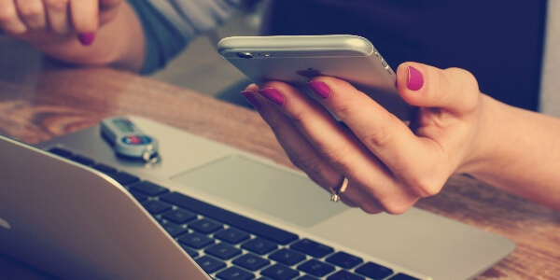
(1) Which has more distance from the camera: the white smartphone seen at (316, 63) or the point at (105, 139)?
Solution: the point at (105, 139)
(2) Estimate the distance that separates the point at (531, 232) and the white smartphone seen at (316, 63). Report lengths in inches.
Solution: 7.8 in
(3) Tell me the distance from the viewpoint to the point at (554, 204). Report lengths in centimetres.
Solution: 56.2 cm
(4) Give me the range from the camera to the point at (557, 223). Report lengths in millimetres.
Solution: 549 mm
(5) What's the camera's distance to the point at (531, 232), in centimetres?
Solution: 53.4 cm
